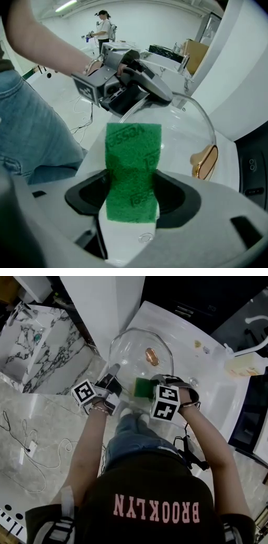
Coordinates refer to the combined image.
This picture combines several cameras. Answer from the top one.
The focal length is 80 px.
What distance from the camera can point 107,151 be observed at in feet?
0.320

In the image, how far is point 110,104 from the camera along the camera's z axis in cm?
14.8

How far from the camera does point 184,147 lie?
0.722 ft

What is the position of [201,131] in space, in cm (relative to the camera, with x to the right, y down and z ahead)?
(21.1, -0.6, 20.7)

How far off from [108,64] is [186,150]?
0.291 m

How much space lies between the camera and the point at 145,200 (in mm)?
97

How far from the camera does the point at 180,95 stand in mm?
176

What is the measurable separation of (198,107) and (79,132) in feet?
4.391

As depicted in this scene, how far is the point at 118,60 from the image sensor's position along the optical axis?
9.6 centimetres

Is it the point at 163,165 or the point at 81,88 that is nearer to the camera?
the point at 81,88

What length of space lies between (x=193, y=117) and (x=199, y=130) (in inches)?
1.83

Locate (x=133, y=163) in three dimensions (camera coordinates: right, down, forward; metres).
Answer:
(0.000, 0.039, 0.099)

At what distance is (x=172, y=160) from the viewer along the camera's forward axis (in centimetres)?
20.2

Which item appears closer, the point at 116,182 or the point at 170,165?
the point at 116,182

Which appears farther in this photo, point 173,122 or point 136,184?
point 173,122

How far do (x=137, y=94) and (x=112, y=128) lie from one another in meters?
0.115

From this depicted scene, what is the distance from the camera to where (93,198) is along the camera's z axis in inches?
2.59

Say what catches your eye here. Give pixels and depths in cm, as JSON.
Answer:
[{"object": "green scouring sponge", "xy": [133, 172], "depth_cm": 9.9}]
